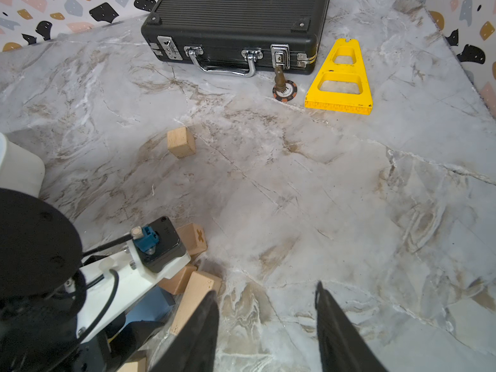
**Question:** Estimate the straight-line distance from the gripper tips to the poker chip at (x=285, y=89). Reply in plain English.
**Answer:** The separation between the fingertips and the poker chip at (x=285, y=89) measures 314 mm.

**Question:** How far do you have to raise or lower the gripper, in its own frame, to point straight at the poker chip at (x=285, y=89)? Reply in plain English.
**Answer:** The gripper's vertical error to the poker chip at (x=285, y=89), expressed in its own frame, is 55 mm up.

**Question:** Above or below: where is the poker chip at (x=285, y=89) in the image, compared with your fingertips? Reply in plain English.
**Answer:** In the image, the poker chip at (x=285, y=89) is above the fingertips.

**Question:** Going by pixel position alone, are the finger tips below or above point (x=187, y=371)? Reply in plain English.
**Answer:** In the picture, the finger tips are above point (x=187, y=371).

